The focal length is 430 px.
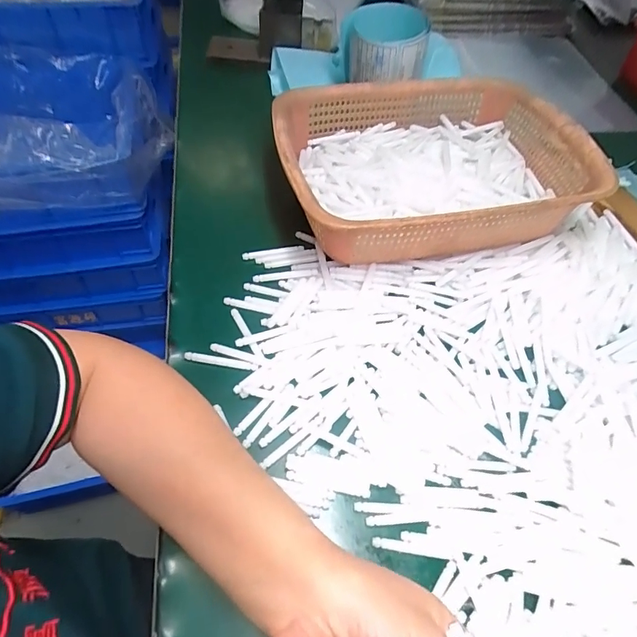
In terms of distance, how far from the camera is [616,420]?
1.073 ft

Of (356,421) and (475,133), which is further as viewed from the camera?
(475,133)

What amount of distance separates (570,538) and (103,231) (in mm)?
770

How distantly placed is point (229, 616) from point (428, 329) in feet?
0.833

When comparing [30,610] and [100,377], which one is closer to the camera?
[30,610]

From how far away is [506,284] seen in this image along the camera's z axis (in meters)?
0.398

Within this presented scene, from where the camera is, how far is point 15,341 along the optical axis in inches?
9.98

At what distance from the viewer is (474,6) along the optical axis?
62.7 centimetres

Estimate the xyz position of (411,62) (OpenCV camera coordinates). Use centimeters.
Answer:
(9.8, -27.2, 45.5)

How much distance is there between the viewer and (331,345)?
0.355 meters

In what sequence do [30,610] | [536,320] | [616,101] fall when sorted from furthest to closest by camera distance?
[616,101] → [536,320] → [30,610]

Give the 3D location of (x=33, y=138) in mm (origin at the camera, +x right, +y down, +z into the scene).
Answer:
(-417, -264, 629)

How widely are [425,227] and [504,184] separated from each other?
0.493 feet

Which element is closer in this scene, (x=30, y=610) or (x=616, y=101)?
(x=30, y=610)

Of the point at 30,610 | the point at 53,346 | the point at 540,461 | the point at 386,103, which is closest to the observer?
the point at 30,610

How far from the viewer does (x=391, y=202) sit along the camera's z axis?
39.5 centimetres

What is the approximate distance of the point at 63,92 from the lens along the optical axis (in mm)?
824

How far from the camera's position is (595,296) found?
1.287 ft

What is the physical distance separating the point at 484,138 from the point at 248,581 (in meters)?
0.473

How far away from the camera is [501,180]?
1.457ft

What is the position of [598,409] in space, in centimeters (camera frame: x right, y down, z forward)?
(21.7, 7.0, 33.4)

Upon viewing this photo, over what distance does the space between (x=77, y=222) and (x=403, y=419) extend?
0.650 m

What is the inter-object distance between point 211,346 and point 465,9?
2.037 ft
